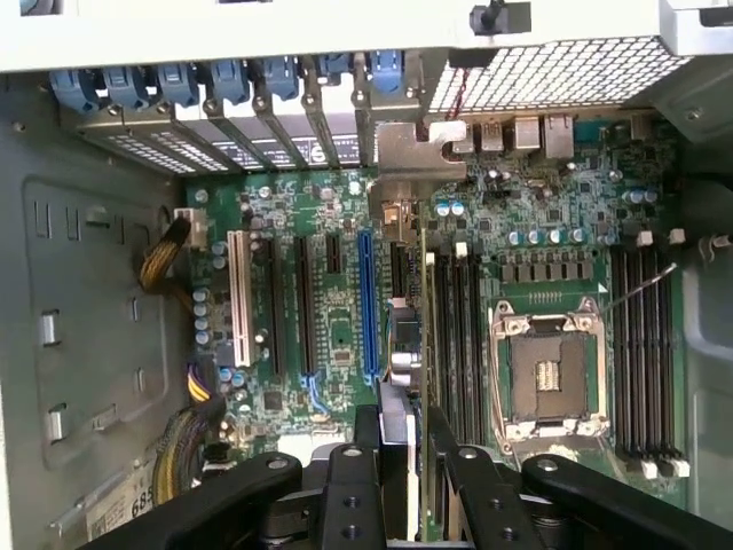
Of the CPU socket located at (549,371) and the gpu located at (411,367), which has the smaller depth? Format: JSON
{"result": "gpu"}
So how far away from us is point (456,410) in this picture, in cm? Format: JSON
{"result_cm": 29.3}
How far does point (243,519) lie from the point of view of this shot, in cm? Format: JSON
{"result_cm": 8.9}
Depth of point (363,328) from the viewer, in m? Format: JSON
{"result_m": 0.290}
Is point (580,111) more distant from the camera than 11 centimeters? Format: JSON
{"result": true}
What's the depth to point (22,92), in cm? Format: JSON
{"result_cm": 16.8}
